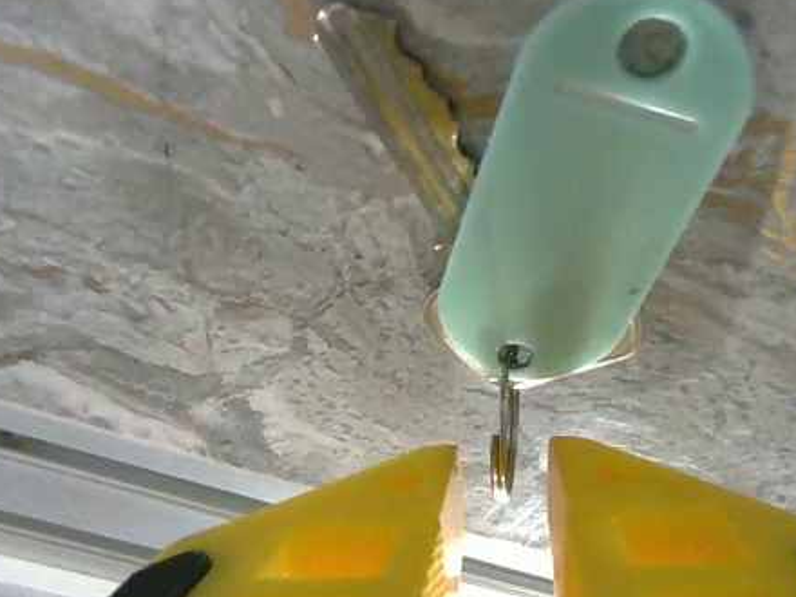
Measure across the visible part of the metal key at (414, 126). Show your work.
Physical span ~ 2.5 cm
Edge pixels: (343, 1), (462, 211)
Span in the image = sqrt((462 - 343)**2 + (211 - 1)**2) = 241 px
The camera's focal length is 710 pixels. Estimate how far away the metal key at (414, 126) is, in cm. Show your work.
Distance = focal length * physical span / span in the image = 710 * 2.5 / 241 = 7.4 cm
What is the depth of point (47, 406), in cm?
10.7
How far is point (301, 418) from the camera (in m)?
0.104
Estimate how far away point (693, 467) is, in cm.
10.5
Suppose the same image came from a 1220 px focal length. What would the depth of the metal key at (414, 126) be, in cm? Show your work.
Distance = focal length * physical span / span in the image = 1220 * 2.5 / 241 = 12.7 cm
